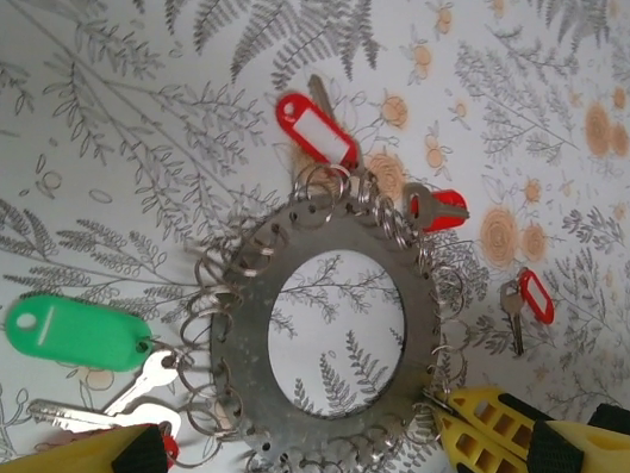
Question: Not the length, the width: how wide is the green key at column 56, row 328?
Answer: around 2.1 cm

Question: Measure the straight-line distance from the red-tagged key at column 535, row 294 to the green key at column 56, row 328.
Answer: around 29.9 cm

